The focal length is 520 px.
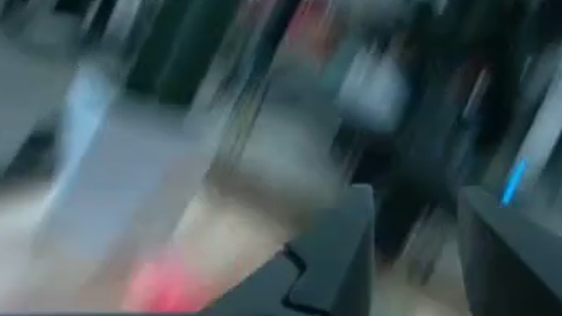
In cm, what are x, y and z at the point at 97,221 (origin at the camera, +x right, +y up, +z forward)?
(-15.8, -5.5, 50.0)

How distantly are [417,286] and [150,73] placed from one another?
1.542 ft

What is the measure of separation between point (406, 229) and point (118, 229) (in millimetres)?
396

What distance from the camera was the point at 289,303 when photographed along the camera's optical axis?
0.06 metres

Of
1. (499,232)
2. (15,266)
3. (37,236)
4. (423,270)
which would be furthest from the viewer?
(423,270)

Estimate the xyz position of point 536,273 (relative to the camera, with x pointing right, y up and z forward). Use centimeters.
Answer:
(3.3, -1.5, 6.5)

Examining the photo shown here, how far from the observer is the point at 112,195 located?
49.2 centimetres

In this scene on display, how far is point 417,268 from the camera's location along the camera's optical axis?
2.507 ft

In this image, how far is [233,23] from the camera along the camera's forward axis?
19.73 inches

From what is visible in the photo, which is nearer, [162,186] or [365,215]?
[365,215]

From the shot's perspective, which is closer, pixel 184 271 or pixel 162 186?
pixel 162 186

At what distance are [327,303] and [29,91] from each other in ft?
9.51

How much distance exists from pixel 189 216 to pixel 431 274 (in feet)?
1.17

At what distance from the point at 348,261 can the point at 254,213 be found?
0.70 meters

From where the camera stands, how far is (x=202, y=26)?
479 mm

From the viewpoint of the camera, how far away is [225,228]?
0.70 metres

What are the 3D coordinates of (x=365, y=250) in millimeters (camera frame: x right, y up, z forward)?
(14, -15, 84)

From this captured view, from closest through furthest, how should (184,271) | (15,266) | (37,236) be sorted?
(15,266) → (37,236) → (184,271)

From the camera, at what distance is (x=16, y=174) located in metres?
0.60

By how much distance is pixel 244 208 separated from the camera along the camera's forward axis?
778mm

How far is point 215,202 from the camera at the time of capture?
76.9cm

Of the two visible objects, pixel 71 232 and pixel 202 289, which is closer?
pixel 71 232

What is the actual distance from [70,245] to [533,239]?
1.614 ft
